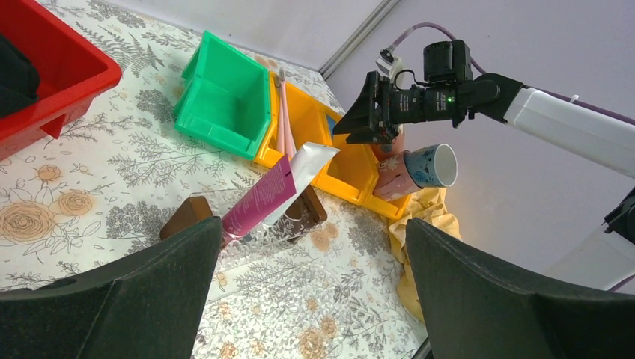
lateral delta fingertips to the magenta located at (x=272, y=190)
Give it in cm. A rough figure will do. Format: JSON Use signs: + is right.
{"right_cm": -4}

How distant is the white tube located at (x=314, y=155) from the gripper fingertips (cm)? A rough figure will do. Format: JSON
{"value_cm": 18}

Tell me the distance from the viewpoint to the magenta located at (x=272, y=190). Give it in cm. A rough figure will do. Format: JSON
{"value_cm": 30}

